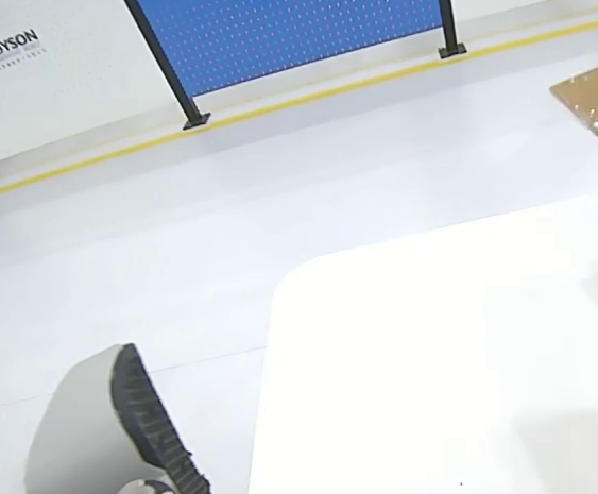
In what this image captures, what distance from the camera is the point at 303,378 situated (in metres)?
0.404

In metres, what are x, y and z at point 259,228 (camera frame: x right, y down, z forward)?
(-0.142, -0.063, 2.047)

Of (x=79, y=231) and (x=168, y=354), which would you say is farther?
(x=79, y=231)

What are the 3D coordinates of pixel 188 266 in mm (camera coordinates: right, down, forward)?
(-400, 76, 2023)

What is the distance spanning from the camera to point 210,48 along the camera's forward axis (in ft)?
9.549

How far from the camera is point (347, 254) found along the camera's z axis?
1.703ft

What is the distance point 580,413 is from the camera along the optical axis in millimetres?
291

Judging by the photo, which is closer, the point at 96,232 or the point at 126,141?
the point at 96,232

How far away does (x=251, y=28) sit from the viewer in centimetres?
284.2

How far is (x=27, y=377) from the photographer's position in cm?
185.3

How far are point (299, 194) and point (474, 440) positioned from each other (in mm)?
1859

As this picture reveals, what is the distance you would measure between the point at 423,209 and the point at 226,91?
1670mm

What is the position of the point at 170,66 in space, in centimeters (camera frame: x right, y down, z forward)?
(-62.5, -88.7, 297.8)

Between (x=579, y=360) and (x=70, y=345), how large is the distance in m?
1.877

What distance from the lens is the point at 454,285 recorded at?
0.431 metres

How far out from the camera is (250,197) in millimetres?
2263

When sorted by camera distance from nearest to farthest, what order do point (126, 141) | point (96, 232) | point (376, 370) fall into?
point (376, 370) < point (96, 232) < point (126, 141)

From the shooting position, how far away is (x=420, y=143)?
2128 mm

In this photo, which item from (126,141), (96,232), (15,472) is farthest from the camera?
(126,141)

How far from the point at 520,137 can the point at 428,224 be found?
0.575 metres

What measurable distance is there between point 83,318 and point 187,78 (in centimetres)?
150.9

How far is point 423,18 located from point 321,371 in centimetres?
268.8

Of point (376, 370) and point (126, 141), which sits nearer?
point (376, 370)
